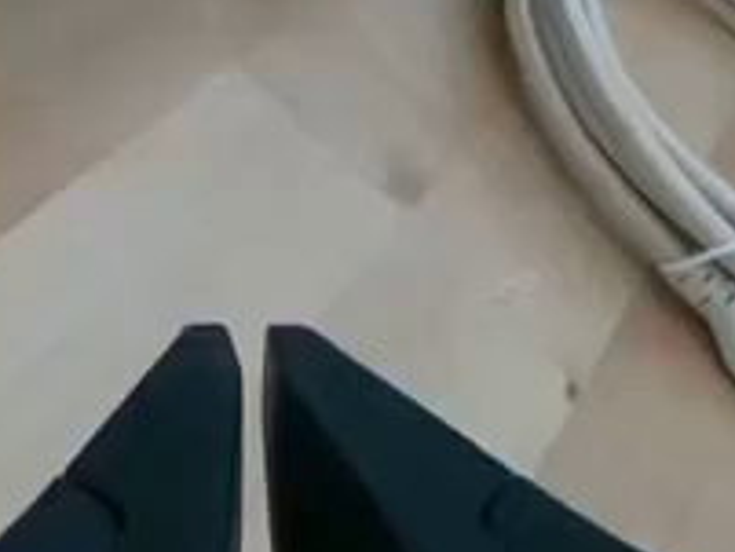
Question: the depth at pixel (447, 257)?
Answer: 24.2 cm

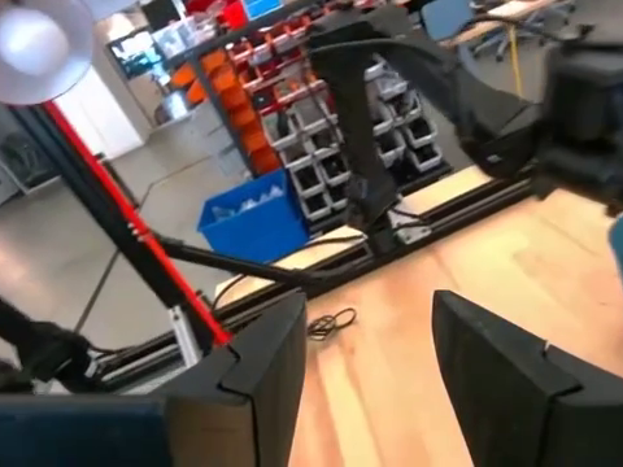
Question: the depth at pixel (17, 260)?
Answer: 452.1 cm

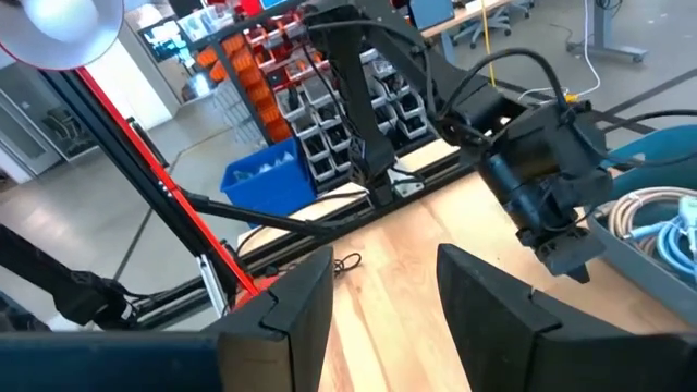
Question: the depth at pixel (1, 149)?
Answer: 487.6 cm

